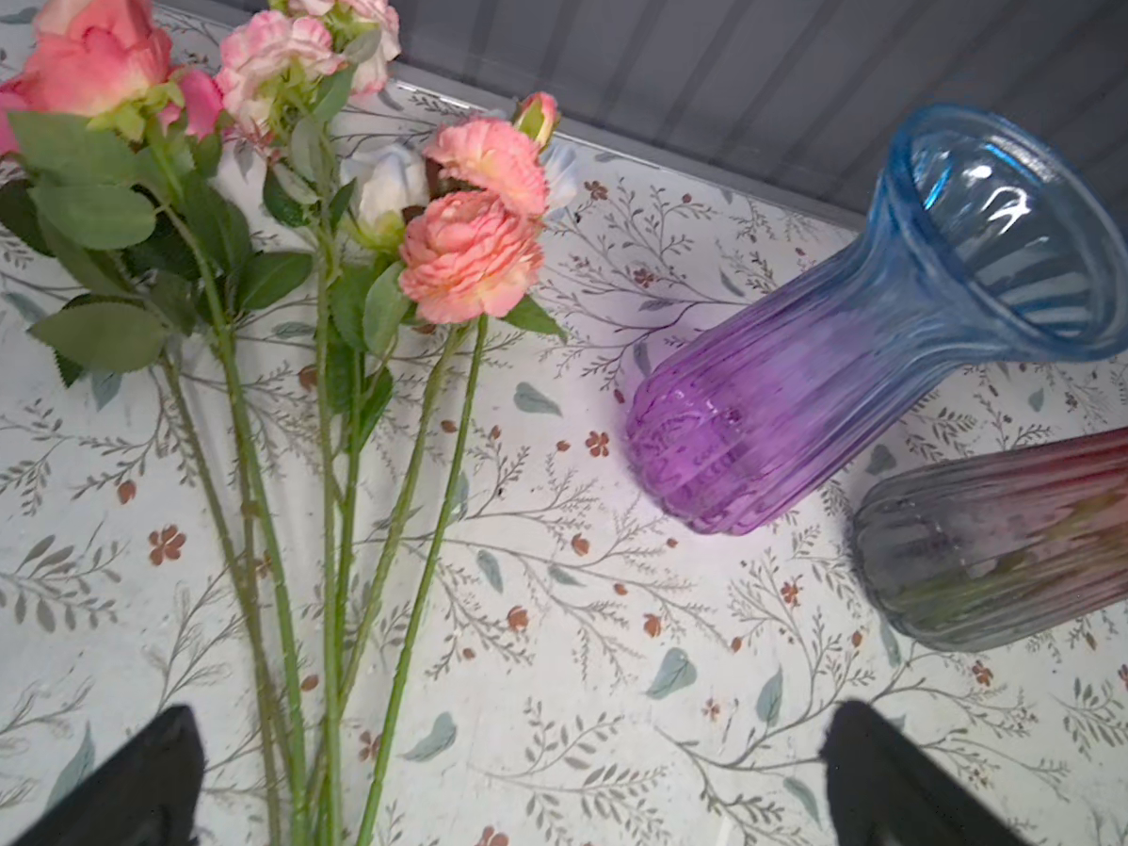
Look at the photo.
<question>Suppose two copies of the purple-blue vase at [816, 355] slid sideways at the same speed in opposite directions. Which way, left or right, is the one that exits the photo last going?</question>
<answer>left</answer>
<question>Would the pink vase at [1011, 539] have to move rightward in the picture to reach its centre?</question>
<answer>no</answer>
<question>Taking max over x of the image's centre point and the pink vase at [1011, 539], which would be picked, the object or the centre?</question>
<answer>the object</answer>
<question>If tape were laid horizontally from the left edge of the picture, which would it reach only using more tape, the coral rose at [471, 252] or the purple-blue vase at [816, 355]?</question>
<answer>the purple-blue vase</answer>
